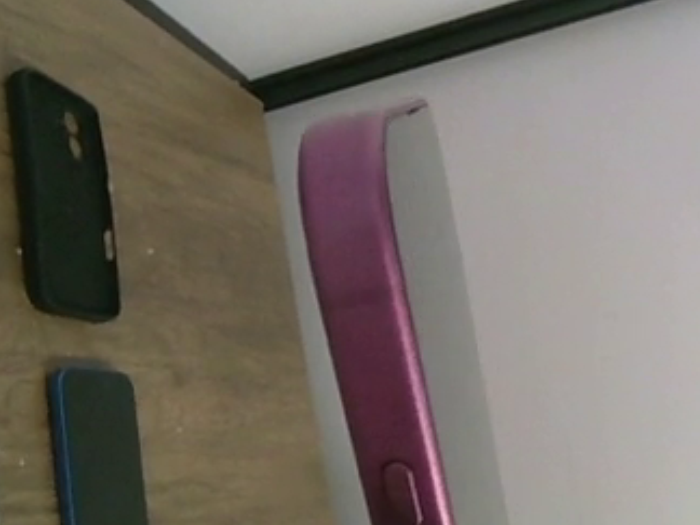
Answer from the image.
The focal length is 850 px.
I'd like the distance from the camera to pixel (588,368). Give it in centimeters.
Close to 83.1 cm.
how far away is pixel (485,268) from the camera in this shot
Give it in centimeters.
It's 88.1 cm away.
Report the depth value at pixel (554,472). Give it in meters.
0.825 m, roughly.
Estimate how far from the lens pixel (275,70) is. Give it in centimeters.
It's roughly 96.0 cm from the lens.
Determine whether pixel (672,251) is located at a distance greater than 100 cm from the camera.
Nope.
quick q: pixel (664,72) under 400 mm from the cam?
Nope.
